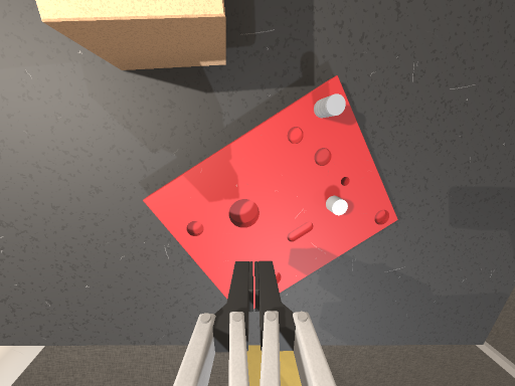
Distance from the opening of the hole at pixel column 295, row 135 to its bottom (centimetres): 0.3 centimetres
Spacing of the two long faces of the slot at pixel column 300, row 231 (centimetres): 1.1 centimetres
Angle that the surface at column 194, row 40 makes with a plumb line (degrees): 0°
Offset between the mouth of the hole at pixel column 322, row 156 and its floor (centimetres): 0.4 centimetres
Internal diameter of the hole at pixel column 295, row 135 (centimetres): 1.4 centimetres
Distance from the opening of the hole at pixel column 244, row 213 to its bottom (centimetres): 1.2 centimetres
